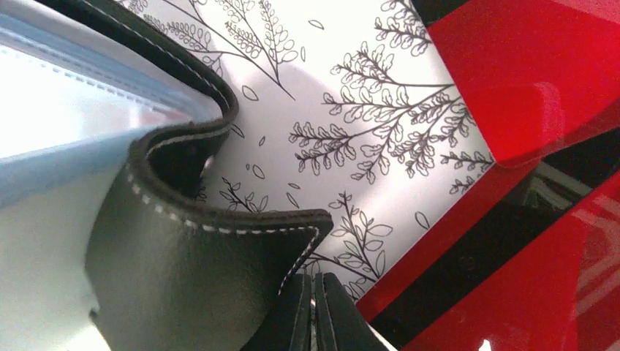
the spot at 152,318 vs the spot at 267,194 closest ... the spot at 152,318
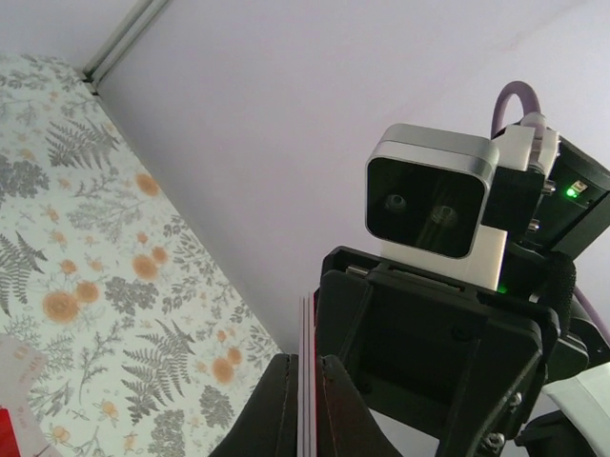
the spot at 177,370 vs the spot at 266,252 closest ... the spot at 177,370
